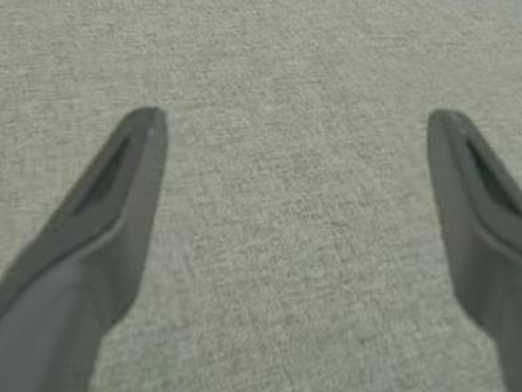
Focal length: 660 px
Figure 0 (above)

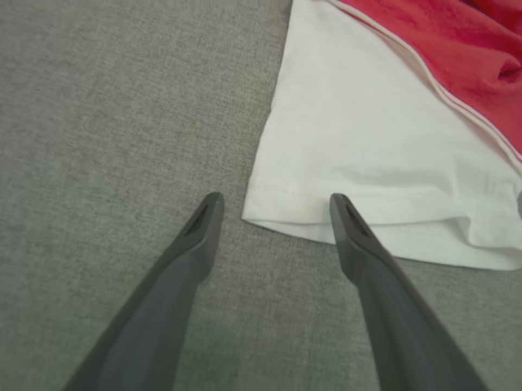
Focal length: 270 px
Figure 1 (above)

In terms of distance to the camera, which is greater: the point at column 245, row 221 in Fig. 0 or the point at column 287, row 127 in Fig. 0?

point at column 287, row 127 in Fig. 0

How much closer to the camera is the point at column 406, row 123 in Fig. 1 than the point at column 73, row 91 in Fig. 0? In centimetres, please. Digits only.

6.4

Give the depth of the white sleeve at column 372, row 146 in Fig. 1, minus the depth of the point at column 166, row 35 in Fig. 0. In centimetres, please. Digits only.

-9.8

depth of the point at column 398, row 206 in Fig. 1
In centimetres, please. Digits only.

11.7

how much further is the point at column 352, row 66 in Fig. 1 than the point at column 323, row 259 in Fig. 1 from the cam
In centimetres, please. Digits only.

2.1

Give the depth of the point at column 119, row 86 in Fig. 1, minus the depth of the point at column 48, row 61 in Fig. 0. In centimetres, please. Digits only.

-9.1

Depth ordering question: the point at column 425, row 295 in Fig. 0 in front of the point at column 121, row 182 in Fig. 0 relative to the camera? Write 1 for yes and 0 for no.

0

